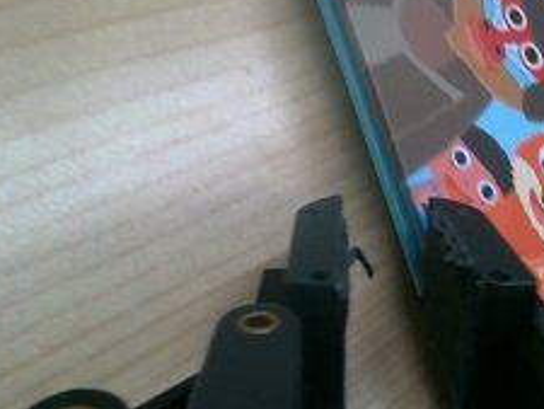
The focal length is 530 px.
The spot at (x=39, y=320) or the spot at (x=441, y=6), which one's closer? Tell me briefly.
Closer: the spot at (x=39, y=320)
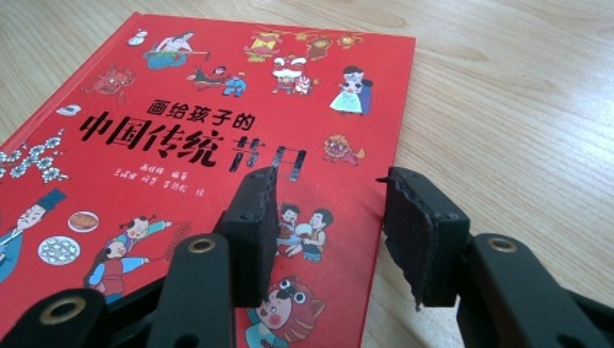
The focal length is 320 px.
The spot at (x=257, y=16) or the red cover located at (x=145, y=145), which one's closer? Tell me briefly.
Closer: the red cover located at (x=145, y=145)
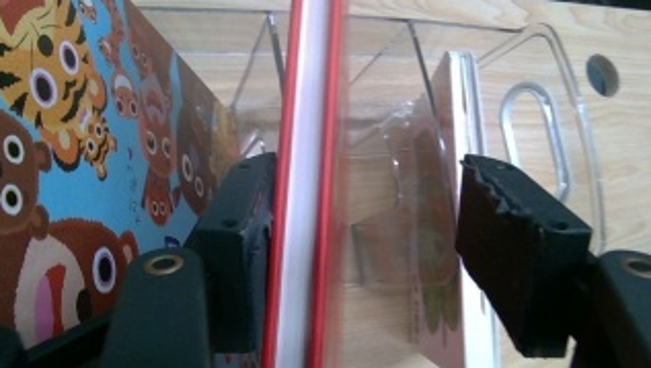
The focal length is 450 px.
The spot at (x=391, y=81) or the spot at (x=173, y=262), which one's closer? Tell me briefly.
Closer: the spot at (x=173, y=262)
